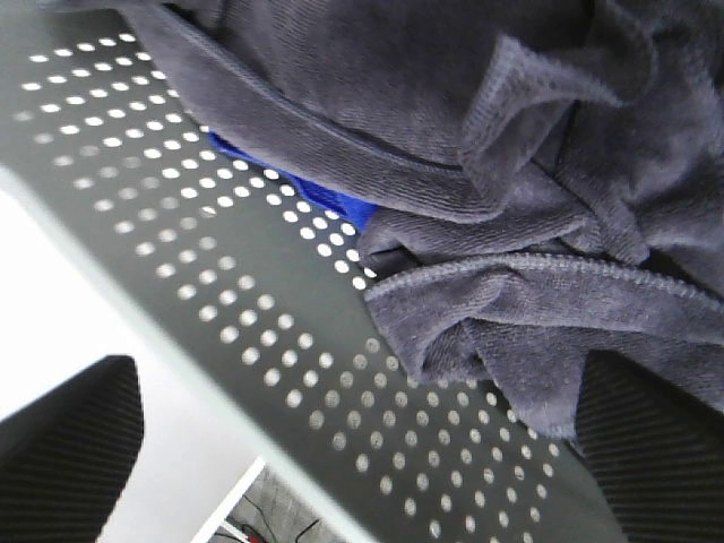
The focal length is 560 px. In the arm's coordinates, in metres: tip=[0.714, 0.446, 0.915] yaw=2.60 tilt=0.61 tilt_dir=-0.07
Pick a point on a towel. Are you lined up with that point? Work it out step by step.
Towel: pixel (533, 171)
Going straight down, the gripper lands at: (504, 207)
Error right in the picture ~ 0.000 m
Error up in the picture ~ 0.001 m
Picture right, in the arm's axes = (cos(yaw), sin(yaw)) = (cos(2.60), sin(2.60)) = (-0.857, 0.516)
Picture up, in the arm's axes = (-sin(yaw), cos(yaw)) = (-0.516, -0.857)
Move = error right * picture right + error up * picture up = 0.000 * (-0.857, 0.516) + 0.001 * (-0.516, -0.857) = (-0.001, -0.001) m
New position = tip + move = (0.714, 0.446) + (-0.001, -0.001) = (0.713, 0.445) m
Distance to move = sqrt((-0.001)**2 + (-0.001)**2) = 0.001 m
Lined up (within 0.02 m)? 0.001 < 0.02, so yes
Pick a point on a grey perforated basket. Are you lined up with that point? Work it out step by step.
Grey perforated basket: pixel (227, 294)
Going straight down, the gripper lands at: (504, 207)
Error right in the picture ~ -0.077 m
Error up in the picture ~ -0.036 m
Picture right, in the arm's axes = (cos(yaw), sin(yaw)) = (cos(2.60), sin(2.60)) = (-0.857, 0.516)
Picture up, in the arm's axes = (-sin(yaw), cos(yaw)) = (-0.516, -0.857)
Move = error right * picture right + error up * picture up = -0.077 * (-0.857, 0.516) + (-0.036) * (-0.516, -0.857) = (0.085, -0.009) m
New position = tip + move = (0.714, 0.446) + (0.085, -0.009) = (0.799, 0.437) m
Distance to move = sqrt(0.085**2 + (-0.009)**2) = 0.085 m
Lined up (within 0.02 m)? 0.085 >= 0.02, so no
